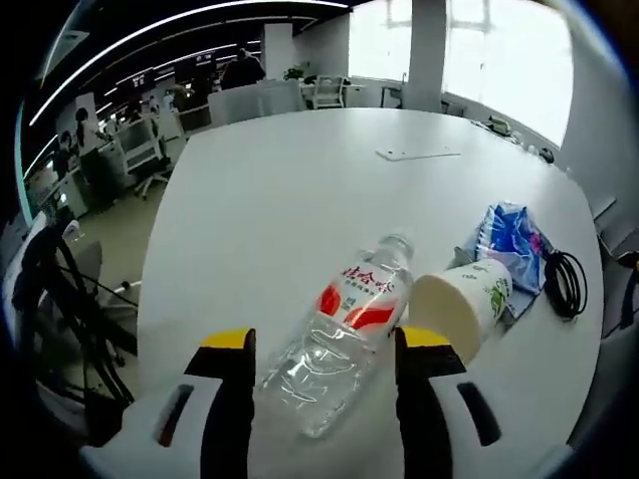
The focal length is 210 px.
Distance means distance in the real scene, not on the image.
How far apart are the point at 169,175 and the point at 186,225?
95.65 inches

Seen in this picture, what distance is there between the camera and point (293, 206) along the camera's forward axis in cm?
27.8

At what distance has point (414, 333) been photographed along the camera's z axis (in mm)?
90

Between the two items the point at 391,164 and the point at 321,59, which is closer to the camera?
the point at 391,164

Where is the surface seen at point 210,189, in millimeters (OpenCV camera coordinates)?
(-188, -85, 323)

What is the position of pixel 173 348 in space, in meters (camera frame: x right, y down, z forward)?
(-0.131, 0.098, 0.137)

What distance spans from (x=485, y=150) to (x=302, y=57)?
5280mm

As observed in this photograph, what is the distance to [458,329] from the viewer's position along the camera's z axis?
0.345ft

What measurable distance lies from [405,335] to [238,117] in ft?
3.128

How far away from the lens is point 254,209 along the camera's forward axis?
0.276 m

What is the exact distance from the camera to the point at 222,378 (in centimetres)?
6.2

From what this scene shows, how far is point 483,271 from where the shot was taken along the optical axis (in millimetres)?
121

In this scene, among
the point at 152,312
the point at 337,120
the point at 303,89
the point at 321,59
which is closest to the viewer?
the point at 152,312

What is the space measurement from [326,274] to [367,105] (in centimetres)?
369.3

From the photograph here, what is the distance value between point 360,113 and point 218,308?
2.754 ft

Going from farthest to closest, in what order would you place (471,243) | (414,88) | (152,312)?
1. (414,88)
2. (471,243)
3. (152,312)

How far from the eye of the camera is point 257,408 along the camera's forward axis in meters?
0.111

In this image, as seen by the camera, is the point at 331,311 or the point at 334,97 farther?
the point at 334,97

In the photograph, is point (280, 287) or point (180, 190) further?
point (180, 190)

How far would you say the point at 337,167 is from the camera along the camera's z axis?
0.363m

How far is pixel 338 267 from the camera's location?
0.205 meters

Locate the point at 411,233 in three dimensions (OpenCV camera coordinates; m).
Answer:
(0.110, -0.007, 0.238)

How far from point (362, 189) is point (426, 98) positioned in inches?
62.73
